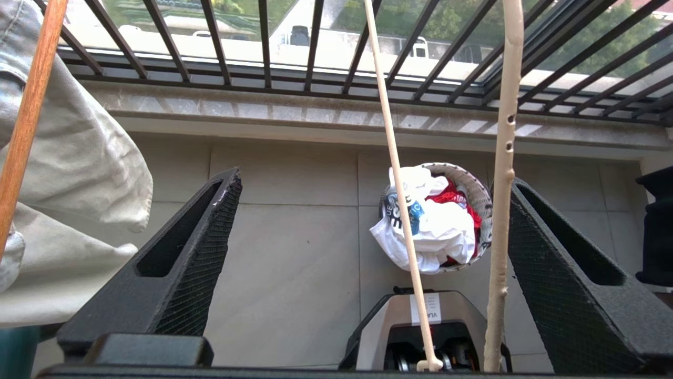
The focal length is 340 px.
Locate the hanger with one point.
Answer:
(502,173)

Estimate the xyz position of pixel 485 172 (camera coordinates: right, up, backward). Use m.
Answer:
(0.645, 0.091, -1.491)

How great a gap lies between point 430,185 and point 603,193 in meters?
1.052

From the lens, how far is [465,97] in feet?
3.934

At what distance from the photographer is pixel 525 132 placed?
49.88 inches

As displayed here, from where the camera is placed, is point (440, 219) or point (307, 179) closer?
point (440, 219)

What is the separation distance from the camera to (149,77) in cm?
101.4

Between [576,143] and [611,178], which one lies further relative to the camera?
[611,178]

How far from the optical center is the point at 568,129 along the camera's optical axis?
1297 mm

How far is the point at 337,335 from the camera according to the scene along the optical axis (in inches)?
49.91

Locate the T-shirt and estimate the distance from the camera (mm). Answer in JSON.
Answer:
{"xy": [421, 231], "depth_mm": 981}

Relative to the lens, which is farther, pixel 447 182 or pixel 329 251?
pixel 329 251

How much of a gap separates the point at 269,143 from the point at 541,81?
3.188 feet

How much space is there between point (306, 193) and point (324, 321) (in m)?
0.488

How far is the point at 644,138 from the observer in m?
1.342

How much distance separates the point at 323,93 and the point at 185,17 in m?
0.441

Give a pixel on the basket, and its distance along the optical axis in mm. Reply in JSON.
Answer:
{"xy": [481, 195], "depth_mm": 1123}

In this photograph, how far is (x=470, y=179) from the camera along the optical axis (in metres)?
1.121

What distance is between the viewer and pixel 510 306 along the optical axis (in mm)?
1365

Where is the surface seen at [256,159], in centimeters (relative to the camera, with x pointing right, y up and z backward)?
(-31.7, 13.1, -133.4)
